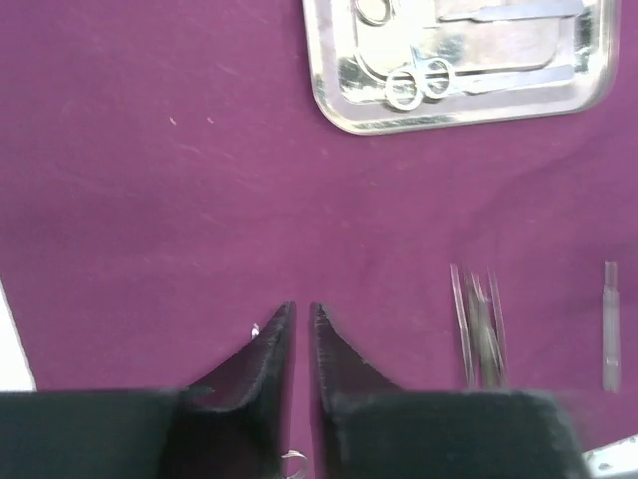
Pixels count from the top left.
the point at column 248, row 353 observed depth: 0.095 m
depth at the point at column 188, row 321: 0.269 m
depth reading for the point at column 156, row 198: 0.250 m
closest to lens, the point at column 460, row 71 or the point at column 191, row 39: the point at column 191, row 39
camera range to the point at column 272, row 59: 0.252 m
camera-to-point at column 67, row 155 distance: 0.234 m
